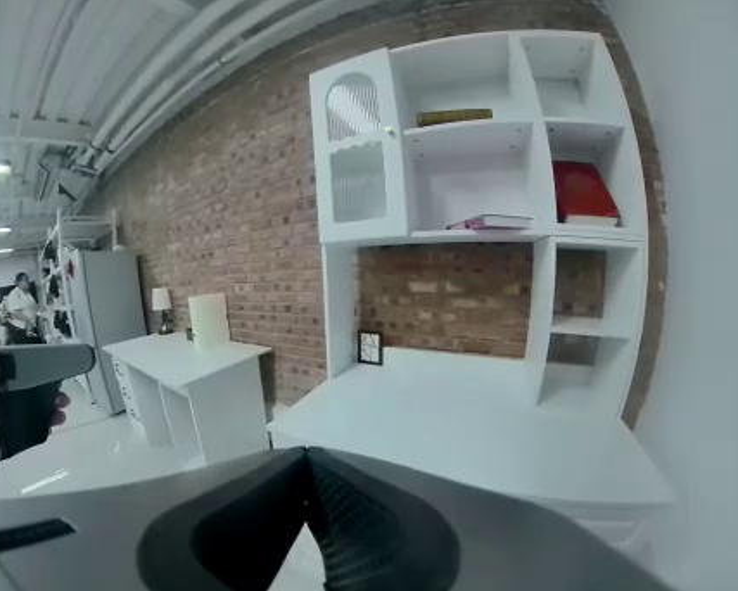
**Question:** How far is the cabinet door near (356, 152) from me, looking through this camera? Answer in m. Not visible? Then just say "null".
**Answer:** 0.82 m

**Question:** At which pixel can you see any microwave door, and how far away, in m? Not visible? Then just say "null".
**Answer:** null

